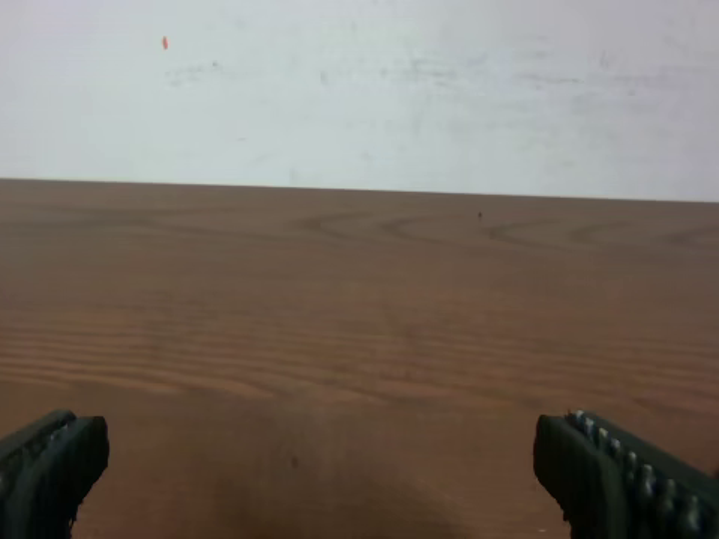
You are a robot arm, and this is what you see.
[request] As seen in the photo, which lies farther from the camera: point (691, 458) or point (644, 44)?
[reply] Point (644, 44) is further.
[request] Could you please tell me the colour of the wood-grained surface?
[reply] Brown
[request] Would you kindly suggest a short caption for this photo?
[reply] Gripper facing an empty wood-grained surface
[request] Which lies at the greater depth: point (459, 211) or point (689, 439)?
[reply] That would be point (459, 211).
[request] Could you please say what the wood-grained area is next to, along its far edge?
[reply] The wood-grained area is next to a pale, scuffed surface along its far edge.
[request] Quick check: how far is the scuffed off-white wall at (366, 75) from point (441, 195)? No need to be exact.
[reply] Close to 17 cm.
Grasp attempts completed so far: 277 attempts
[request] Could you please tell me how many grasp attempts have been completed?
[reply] 277 attempts
